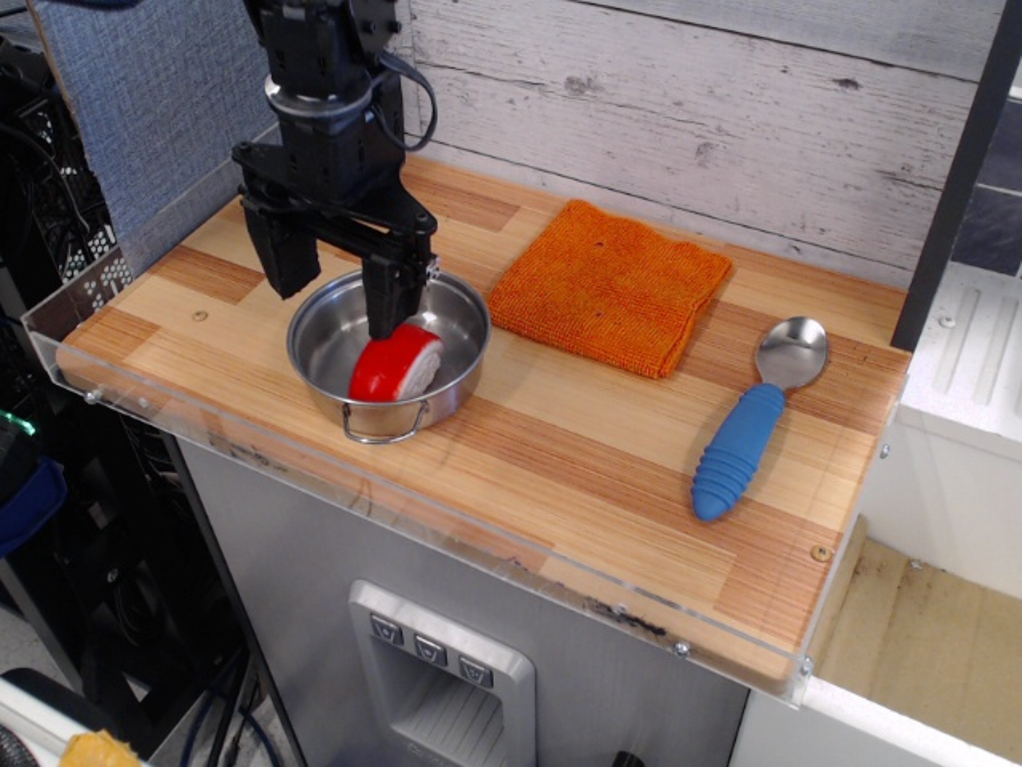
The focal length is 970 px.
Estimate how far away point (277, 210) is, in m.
0.42
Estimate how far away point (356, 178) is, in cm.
38.9
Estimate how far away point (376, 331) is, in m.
0.42
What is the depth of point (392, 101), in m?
0.39
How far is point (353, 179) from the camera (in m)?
0.39
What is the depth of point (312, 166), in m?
0.38
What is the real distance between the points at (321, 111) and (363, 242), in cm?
6.5
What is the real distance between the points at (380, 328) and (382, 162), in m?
0.07
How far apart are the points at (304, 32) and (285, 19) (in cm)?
0.8
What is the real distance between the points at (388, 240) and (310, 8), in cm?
9.4
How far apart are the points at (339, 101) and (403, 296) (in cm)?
9.7
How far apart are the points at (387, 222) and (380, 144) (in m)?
0.04
